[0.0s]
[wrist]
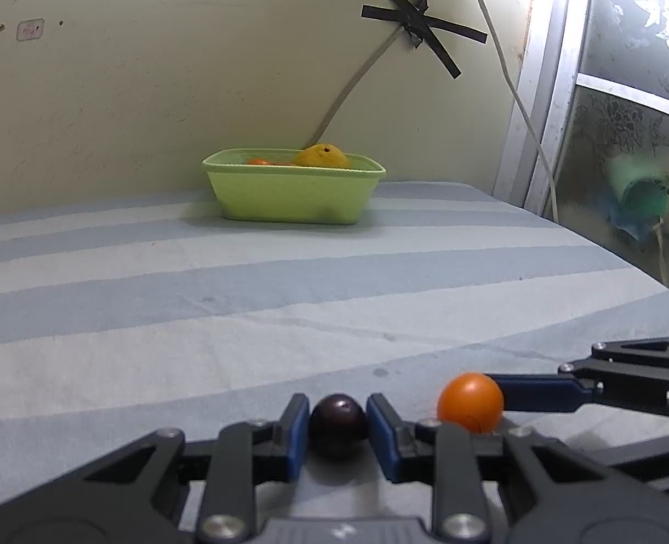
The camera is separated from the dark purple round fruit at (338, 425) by 14.0 centimeters.
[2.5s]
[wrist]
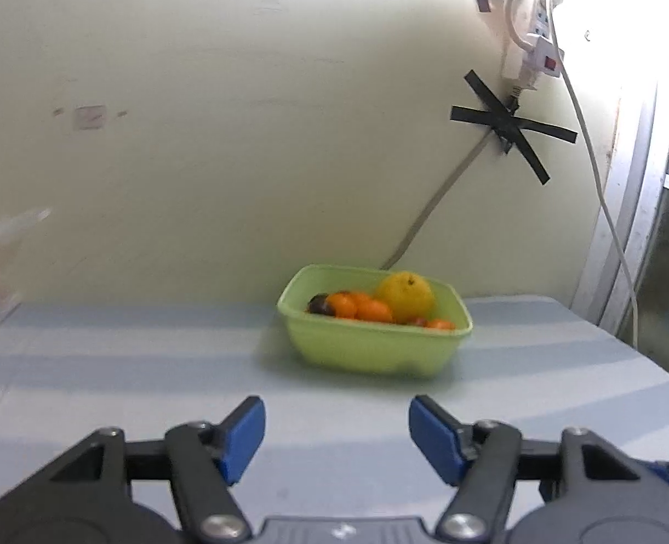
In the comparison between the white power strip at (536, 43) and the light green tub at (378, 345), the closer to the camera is the light green tub.
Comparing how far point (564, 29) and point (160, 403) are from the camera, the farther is point (564, 29).
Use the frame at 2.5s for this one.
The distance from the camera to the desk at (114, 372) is 31.0 centimeters.
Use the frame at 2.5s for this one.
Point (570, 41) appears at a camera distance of 46.8 centimeters.
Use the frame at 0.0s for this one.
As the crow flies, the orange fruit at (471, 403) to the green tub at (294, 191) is 25.7 centimeters.
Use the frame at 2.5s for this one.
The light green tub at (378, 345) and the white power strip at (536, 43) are 39.3 centimeters apart.
